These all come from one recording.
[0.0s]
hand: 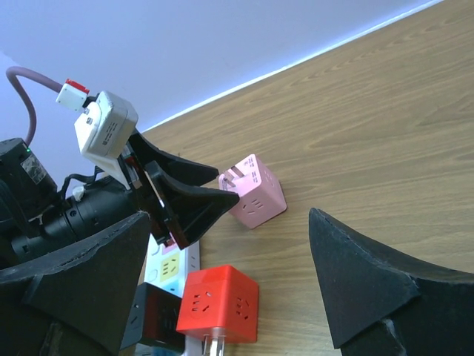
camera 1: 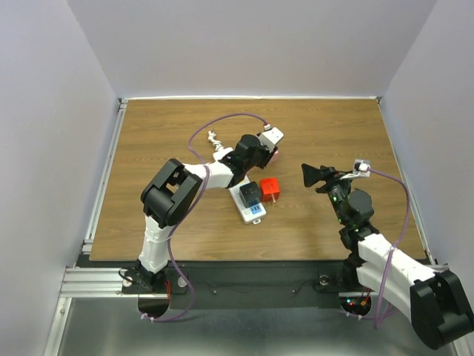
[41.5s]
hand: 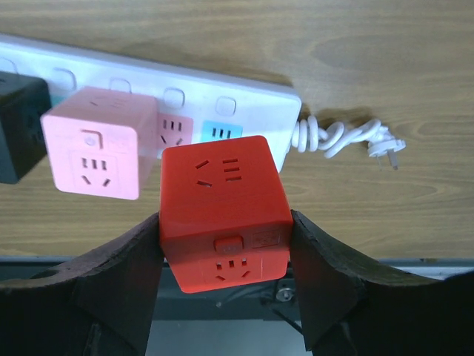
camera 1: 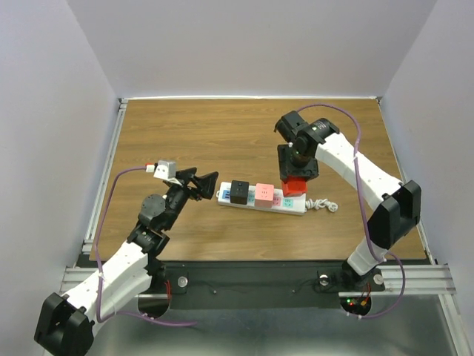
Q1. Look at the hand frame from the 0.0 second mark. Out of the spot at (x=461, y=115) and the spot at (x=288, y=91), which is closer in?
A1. Looks like the spot at (x=461, y=115).

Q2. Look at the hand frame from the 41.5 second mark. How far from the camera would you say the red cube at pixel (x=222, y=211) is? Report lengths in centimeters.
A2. 12.9 cm.

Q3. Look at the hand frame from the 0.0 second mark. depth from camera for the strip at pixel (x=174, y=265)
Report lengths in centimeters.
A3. The depth is 37.9 cm.

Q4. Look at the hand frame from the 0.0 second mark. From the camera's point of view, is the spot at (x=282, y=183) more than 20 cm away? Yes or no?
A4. yes

